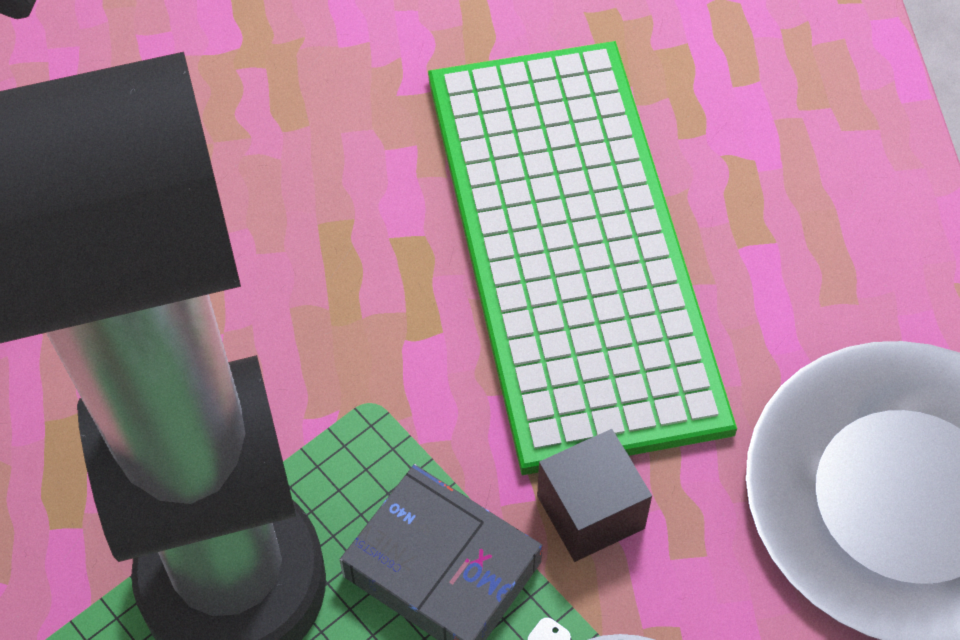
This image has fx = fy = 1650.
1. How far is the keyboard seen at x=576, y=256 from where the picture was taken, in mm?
1026 millimeters
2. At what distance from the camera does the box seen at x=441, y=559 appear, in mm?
912 millimeters
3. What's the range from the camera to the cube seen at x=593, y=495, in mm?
911 millimeters
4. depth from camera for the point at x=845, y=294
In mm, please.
1032 millimeters
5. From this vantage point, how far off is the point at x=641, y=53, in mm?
1130 millimeters
